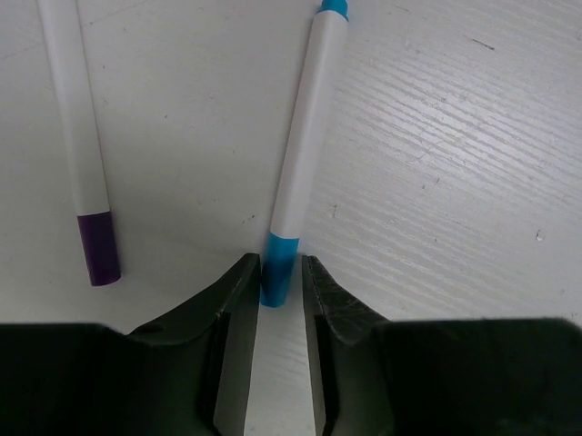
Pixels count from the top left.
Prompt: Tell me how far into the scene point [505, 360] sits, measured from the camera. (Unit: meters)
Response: Close to 0.03 meters.

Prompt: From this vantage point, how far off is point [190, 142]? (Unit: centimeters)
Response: It's 14 centimeters away.

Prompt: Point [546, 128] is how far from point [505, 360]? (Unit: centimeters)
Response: About 15 centimeters.

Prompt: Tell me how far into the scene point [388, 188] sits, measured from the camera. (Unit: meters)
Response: Maybe 0.15 meters.

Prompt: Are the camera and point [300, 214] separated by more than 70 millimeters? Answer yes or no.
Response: yes

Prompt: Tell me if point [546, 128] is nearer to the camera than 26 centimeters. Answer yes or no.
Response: yes

